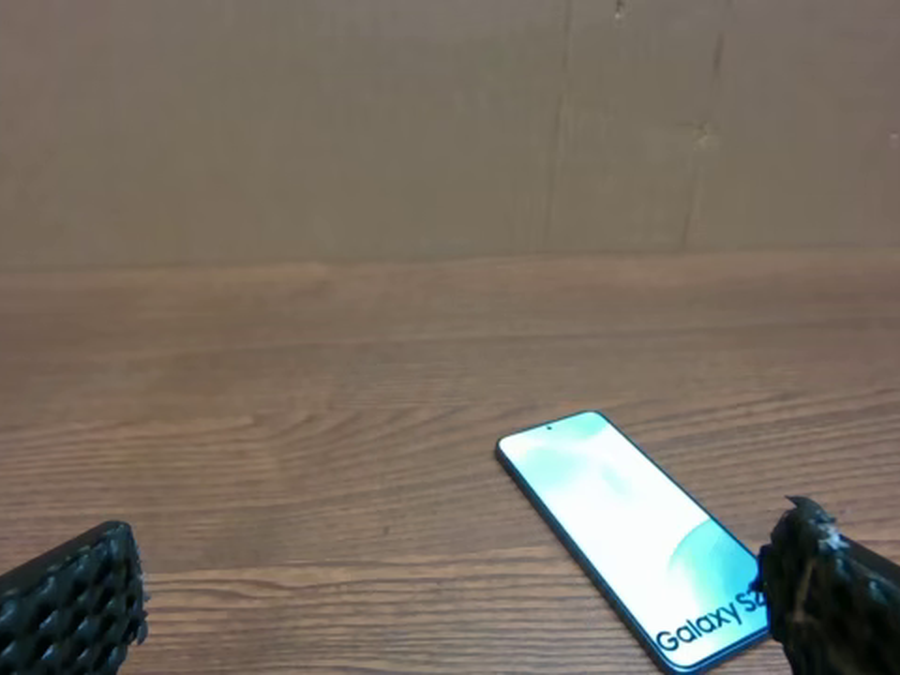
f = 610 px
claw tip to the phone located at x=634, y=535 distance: 24cm
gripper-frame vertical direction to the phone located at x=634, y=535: down
